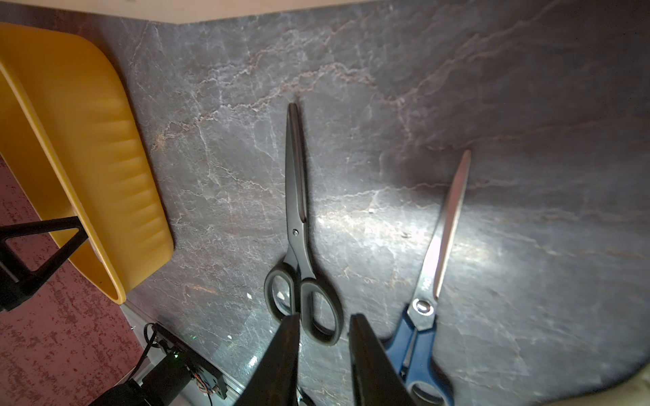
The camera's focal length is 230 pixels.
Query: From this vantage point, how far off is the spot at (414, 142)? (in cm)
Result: 10.4
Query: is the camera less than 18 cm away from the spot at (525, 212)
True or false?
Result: True
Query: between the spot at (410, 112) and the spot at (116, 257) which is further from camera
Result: spot at (116, 257)
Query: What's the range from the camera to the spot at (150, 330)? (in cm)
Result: 48.7
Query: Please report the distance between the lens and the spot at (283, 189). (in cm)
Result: 15.4
